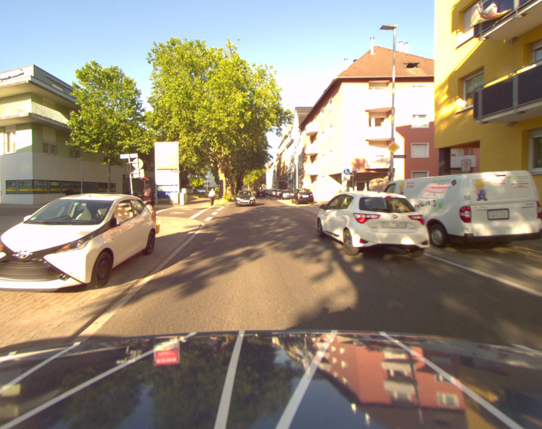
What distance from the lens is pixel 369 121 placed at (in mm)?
30959

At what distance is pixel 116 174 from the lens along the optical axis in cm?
4025

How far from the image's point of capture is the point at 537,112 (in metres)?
8.29

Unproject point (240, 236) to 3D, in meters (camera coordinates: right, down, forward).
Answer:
(-1.17, 0.76, 9.88)

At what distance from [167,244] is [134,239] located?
2968 millimetres

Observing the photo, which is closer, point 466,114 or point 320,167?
point 466,114

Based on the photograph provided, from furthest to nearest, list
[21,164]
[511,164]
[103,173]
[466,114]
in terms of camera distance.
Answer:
[103,173] > [21,164] > [466,114] > [511,164]

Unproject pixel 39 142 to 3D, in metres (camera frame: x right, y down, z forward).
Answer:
(-23.13, -7.03, 24.46)

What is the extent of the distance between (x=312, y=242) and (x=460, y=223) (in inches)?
143

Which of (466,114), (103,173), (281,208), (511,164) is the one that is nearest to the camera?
(511,164)

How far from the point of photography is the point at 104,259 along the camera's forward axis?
4337 mm

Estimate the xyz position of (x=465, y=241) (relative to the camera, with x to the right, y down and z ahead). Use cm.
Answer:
(442, 60, 691)

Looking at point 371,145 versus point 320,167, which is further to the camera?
point 320,167

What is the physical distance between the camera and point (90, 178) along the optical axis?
33.3 meters

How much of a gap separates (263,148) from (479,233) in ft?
215

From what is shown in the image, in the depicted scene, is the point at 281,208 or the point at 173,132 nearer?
the point at 281,208

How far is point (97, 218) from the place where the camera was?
6.22 meters

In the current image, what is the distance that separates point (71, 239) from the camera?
393cm

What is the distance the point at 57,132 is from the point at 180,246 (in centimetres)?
2946

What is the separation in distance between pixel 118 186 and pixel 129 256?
4182cm

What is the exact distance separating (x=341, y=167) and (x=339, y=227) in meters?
20.8

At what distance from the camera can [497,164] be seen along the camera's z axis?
423 inches

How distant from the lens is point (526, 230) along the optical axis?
681 centimetres
